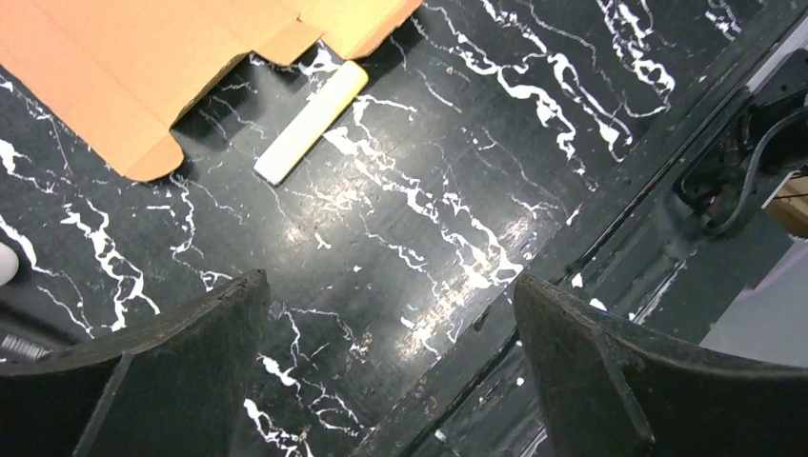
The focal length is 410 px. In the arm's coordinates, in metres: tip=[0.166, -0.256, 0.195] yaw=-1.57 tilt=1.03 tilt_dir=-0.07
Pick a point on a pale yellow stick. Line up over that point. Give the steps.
Pale yellow stick: pixel (332, 99)
Where the gripper would land: (365, 287)
Gap right in the image ≈ -0.029 m
Gap up in the image ≈ 0.150 m
Image right, in the arm's axes = (cos(yaw), sin(yaw)) = (cos(-1.57), sin(-1.57)) = (0.001, -1.000)
Image up, in the arm's axes = (-sin(yaw), cos(yaw)) = (1.000, 0.001)
Move = gap right × image right + gap up × image up = -0.029 × (0.001, -1.000) + 0.150 × (1.000, 0.001) = (0.150, 0.029) m
Goal = tip + move = (0.166, -0.256) + (0.150, 0.029) = (0.316, -0.227) m
Length of the move = √(0.150² + 0.029²) = 0.153 m
Lined up already (within 0.02 m)? 0.153 ≥ 0.02, so no
